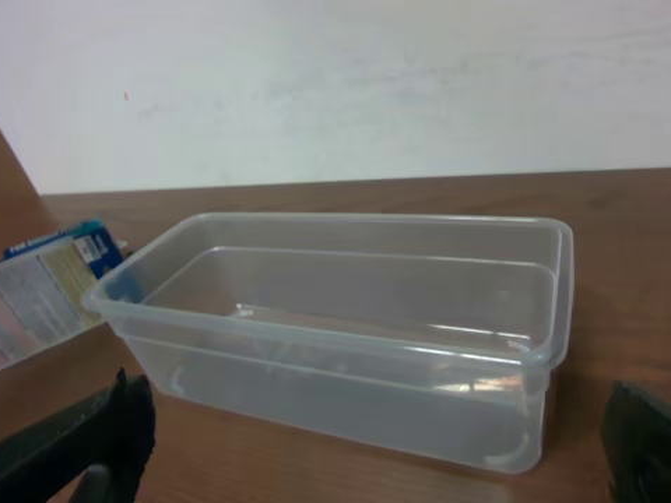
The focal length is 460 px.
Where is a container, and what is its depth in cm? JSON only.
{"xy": [259, 348], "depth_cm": 26.2}
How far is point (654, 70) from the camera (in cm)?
48.8
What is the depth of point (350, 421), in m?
0.27
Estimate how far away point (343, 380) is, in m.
0.25
